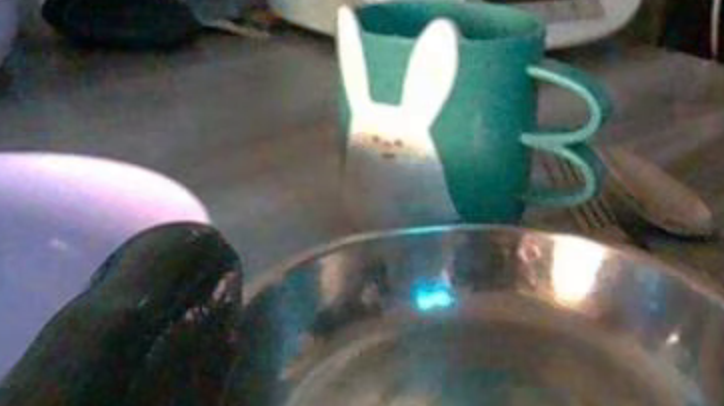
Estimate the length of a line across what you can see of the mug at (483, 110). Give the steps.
Real span ≈ 9.9 cm
Endpoints: (341, 116), (609, 105)
Span in pixels = √((609 − 341)² + (116 − 105)²) = 268 px
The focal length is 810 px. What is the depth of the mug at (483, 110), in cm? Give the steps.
Depth = focal length × real span / span in pixels = 810 × 9.9 / 268 = 29.9 cm
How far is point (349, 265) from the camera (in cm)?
27.2
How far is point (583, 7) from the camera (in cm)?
62.3
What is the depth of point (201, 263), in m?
0.089
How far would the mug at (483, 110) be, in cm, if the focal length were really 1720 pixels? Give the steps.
Depth = focal length × real span / span in pixels = 1720 × 9.9 / 268 = 63.5 cm
